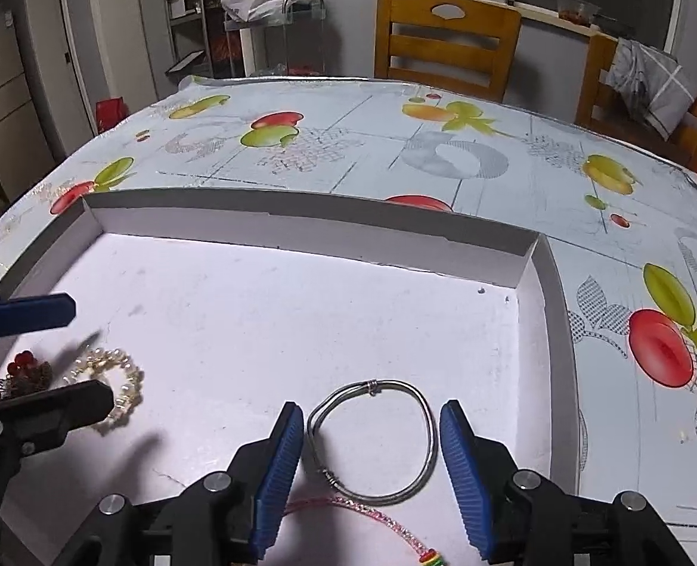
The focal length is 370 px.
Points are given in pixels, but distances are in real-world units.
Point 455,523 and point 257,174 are 10.3 inches apart.
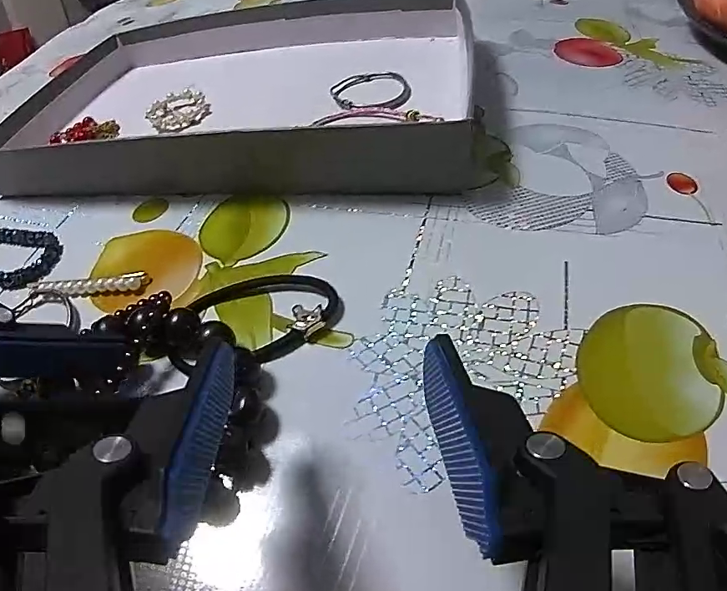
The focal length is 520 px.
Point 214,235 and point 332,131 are 2.7 inches apart.
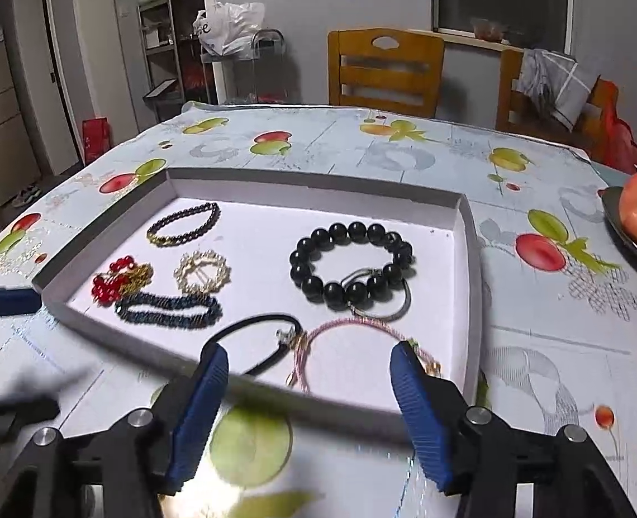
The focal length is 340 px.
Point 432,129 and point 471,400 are 18.4 inches apart.
